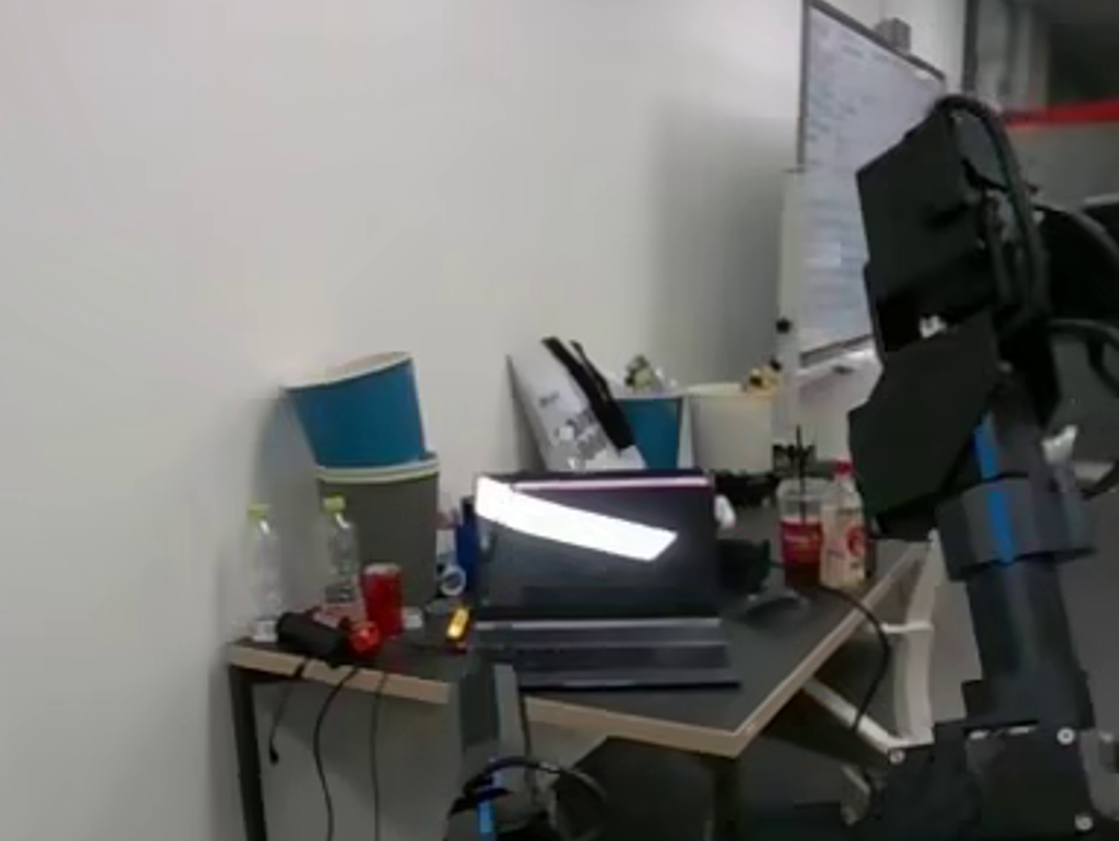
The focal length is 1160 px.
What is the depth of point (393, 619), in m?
1.659
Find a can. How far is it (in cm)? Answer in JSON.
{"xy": [379, 590], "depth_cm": 163.5}
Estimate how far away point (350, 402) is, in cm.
171.0
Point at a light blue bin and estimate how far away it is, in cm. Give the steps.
Pixel: (364, 414)
Endpoints: (302, 422), (418, 406)
Size in pixels = √((418 - 302)² + (422 - 406)²) = 117 px
Actual size ≈ 17.8 cm
Distance from the camera = focal length × actual size / size in pixels = 1160 × 17.8 / 117 = 176.5 cm
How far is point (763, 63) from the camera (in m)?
3.366
